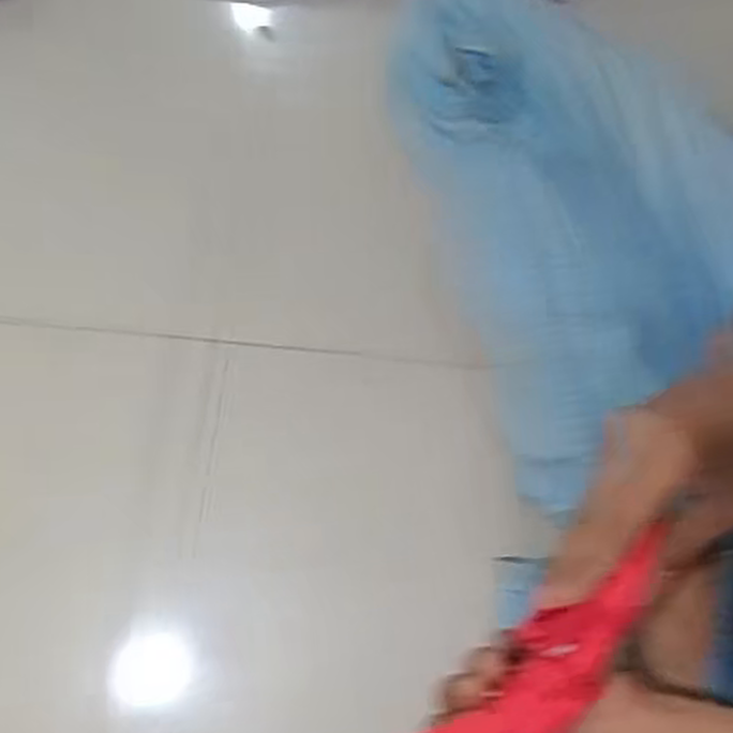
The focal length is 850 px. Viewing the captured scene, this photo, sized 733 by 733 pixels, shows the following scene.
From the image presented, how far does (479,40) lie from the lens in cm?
49.8

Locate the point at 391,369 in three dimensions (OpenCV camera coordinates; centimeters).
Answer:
(1.9, 0.2, 60.2)

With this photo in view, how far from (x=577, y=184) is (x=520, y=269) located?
6.0cm

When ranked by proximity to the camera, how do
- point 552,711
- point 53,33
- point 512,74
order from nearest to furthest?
point 552,711, point 512,74, point 53,33

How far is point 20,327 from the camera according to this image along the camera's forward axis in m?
0.647

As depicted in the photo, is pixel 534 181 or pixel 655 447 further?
pixel 534 181

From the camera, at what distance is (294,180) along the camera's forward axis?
0.652 m

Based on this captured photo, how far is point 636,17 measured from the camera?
0.684 m

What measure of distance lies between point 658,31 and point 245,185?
352 mm

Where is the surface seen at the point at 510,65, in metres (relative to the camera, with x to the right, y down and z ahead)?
(0.085, -0.175, 0.497)

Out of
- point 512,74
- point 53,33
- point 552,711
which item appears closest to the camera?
point 552,711

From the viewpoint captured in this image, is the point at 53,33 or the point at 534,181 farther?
the point at 53,33

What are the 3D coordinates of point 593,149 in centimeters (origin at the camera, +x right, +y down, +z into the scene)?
(13.5, -12.8, 50.2)

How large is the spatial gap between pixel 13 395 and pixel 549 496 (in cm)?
39.3

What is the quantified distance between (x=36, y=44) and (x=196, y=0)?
0.139m

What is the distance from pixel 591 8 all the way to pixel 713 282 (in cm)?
30.4

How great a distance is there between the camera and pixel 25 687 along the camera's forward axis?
0.595 m

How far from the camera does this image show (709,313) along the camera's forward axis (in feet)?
1.559

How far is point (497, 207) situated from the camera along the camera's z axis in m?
0.511

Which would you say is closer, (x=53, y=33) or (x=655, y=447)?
(x=655, y=447)

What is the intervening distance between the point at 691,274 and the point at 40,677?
504mm

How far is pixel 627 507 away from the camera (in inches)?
15.04

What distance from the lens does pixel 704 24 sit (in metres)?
0.681
